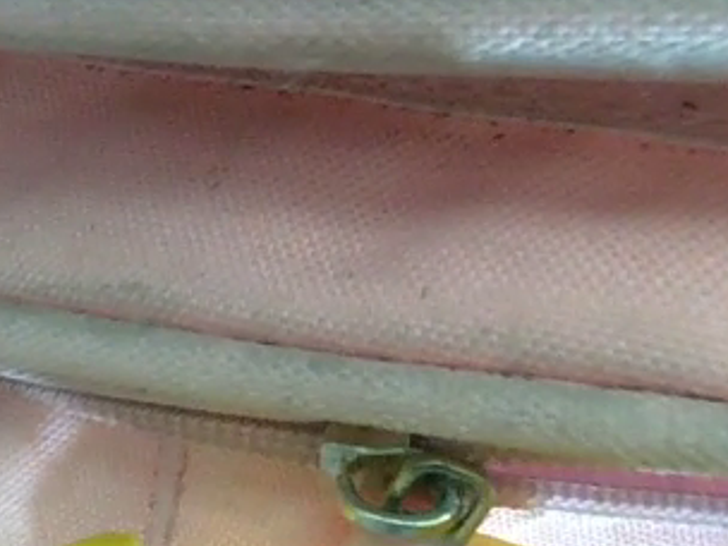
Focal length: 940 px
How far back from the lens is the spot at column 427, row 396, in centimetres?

7.5 cm

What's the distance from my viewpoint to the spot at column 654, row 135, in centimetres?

8.2 cm

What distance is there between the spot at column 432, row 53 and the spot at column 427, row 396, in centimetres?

2.6 cm

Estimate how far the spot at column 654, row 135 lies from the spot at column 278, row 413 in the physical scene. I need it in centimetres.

3.9 cm

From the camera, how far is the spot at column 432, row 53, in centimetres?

6.9 cm

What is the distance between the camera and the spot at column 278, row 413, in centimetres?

7.9 cm

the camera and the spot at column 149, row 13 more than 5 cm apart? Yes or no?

Yes

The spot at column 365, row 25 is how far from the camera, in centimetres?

6.8 cm

